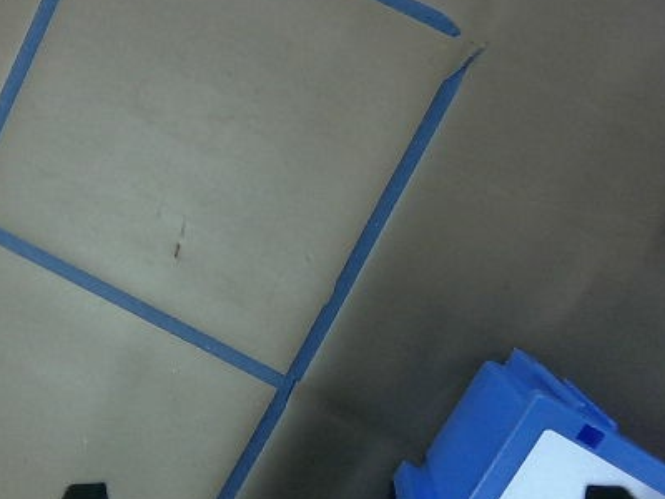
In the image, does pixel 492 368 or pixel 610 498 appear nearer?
pixel 610 498

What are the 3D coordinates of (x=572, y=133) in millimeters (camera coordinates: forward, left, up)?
(463, -139, 67)

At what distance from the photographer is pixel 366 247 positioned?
0.471m

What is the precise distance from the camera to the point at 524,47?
45.8 cm

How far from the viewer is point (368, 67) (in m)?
0.460

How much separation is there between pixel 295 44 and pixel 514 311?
0.681 feet

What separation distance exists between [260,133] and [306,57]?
5.3cm

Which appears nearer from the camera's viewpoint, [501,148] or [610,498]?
[610,498]

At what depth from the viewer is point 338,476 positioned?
48.5cm

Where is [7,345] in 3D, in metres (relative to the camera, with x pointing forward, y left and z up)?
(0.480, 0.209, -0.062)

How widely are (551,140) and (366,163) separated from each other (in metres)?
0.108

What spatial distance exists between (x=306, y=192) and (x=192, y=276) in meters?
0.089

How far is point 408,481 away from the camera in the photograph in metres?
0.451

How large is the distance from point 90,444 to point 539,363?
0.282 meters

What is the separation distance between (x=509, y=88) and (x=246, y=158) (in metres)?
0.160

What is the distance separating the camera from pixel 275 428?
0.483 meters

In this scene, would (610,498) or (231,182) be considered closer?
(610,498)

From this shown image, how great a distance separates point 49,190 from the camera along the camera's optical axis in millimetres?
470

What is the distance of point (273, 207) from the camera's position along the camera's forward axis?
0.469 meters

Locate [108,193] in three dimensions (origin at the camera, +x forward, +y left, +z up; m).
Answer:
(0.470, 0.139, 0.035)

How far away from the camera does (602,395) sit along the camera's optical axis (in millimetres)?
478
